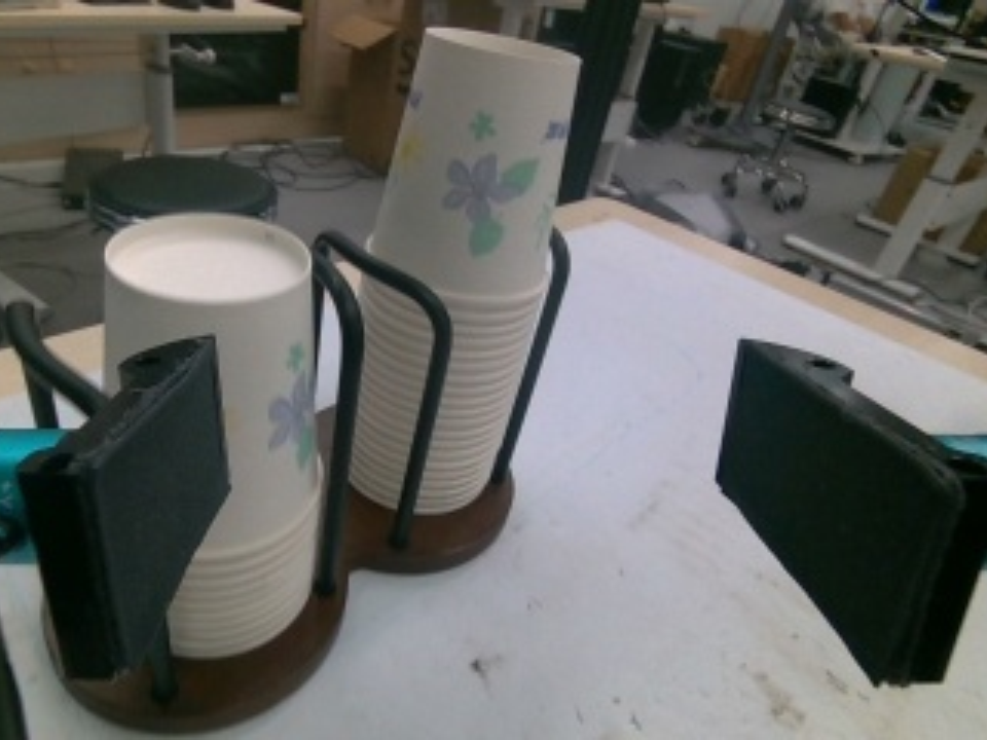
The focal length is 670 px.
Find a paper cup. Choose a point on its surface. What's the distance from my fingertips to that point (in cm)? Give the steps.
Where the fingertips would meet: pixel (470, 414), depth ≈ 11.4 cm
Paper cup: pixel (464, 214), depth ≈ 22.0 cm
Ahead = object depth − fingertip depth = 22.0 − 11.4 = 10.6 cm
Right of the fingertips ≈ 0.7 cm
Down from the fingertips ≈ -5.9 cm
Distance = √(ahead² + right² + down²) = √(10.6² + 0.7² + (-5.9)²) = 12.2 cm
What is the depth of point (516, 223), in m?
0.224
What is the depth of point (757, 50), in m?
4.078
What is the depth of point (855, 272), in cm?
233.5
